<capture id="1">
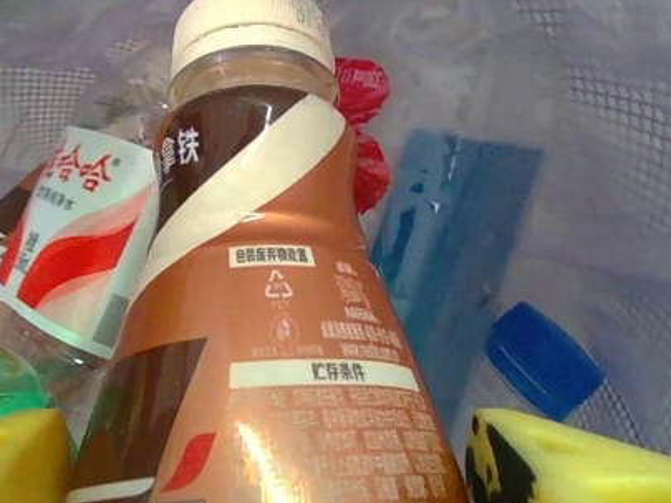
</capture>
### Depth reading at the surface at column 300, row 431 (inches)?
Roughly 3.1 inches.

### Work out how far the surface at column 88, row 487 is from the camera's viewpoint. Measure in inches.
Roughly 3.2 inches.

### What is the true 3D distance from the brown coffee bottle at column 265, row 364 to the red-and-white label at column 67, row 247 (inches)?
Roughly 3.3 inches.

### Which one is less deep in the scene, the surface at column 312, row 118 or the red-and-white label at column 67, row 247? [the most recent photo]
The surface at column 312, row 118.

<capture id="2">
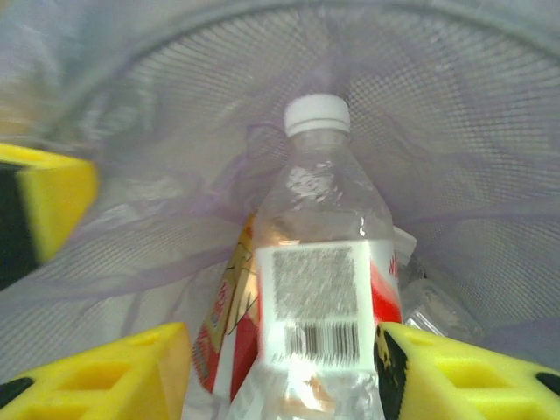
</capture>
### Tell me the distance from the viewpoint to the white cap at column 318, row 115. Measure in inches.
Roughly 6.3 inches.

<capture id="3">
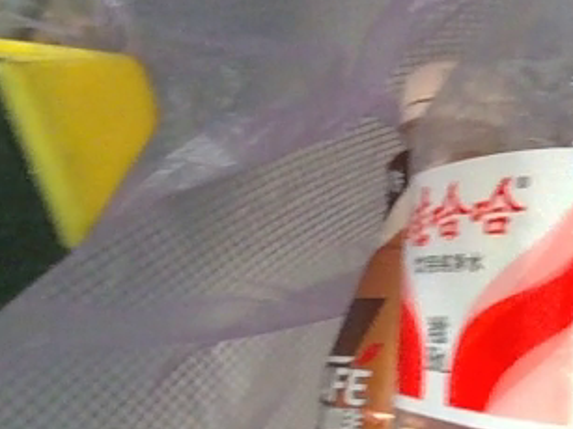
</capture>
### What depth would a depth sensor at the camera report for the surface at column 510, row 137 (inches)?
Roughly 5.1 inches.

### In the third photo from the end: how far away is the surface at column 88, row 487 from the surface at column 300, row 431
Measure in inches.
Roughly 1.1 inches.

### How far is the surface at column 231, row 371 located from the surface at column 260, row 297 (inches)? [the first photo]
Roughly 0.5 inches.

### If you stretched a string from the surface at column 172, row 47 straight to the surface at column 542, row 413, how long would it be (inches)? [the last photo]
Roughly 4.0 inches.

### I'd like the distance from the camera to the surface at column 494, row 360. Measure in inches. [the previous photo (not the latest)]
Roughly 2.7 inches.

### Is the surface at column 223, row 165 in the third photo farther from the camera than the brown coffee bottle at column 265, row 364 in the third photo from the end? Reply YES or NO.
YES.

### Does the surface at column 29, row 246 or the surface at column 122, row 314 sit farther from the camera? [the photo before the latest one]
The surface at column 122, row 314.

